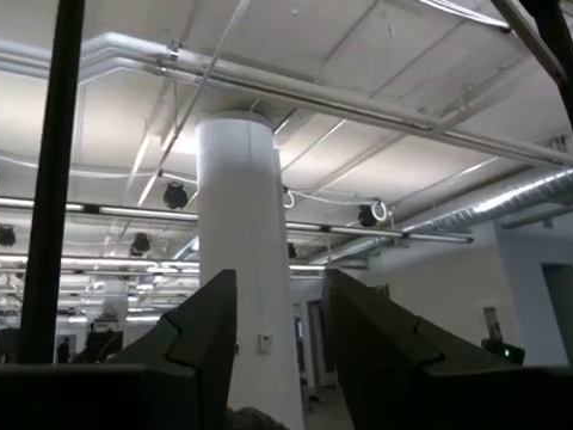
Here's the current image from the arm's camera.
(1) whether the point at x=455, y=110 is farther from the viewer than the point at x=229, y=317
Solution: Yes.
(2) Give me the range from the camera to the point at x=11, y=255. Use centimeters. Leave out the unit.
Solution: 471
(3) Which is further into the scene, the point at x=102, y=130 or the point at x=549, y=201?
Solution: point at x=549, y=201
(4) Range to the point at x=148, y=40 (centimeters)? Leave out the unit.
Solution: 216
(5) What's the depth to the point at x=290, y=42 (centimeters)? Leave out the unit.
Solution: 255
